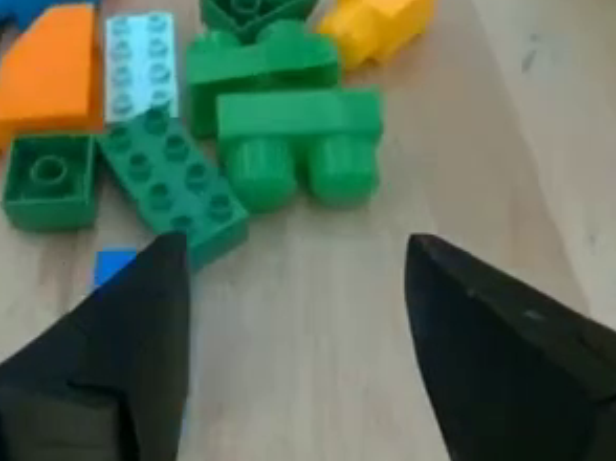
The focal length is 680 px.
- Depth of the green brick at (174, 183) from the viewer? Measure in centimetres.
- Approx. 25.4 cm
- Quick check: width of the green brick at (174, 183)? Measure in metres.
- Approx. 0.032 m
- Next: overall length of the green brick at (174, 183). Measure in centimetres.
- Approx. 6.6 cm
